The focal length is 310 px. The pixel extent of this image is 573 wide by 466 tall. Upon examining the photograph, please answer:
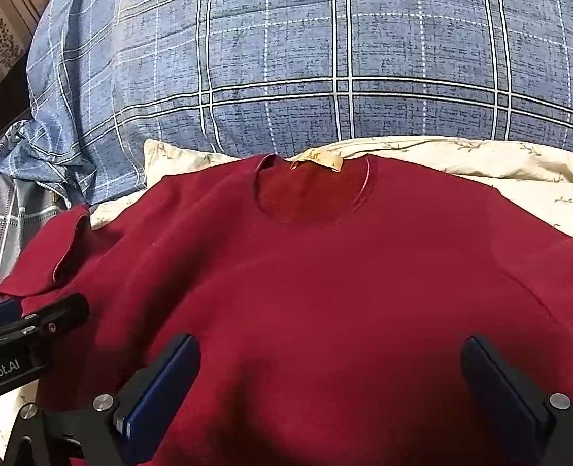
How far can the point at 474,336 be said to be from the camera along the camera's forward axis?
0.090 m

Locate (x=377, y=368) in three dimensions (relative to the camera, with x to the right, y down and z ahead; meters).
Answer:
(0.036, 0.056, 0.116)

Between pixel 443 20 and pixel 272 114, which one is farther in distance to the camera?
pixel 272 114

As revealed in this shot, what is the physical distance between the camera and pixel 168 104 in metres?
0.335

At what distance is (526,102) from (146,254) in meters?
0.347

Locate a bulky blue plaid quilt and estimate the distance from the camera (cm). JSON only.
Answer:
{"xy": [374, 49], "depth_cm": 25.2}

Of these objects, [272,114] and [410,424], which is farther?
[272,114]

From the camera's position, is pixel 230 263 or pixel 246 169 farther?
pixel 246 169

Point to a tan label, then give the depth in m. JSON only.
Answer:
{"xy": [319, 159], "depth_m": 0.272}

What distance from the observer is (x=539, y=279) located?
0.412ft

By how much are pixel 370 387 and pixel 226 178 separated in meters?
0.217

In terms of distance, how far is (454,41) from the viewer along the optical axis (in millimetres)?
221

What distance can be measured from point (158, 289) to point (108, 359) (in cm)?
5.2

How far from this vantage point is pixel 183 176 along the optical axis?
0.303 m

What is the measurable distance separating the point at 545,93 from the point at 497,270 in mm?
210

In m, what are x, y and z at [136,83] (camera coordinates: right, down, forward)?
(-0.199, -0.192, 0.340)

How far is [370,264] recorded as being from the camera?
174 mm

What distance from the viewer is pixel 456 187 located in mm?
219

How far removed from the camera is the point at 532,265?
0.140 m
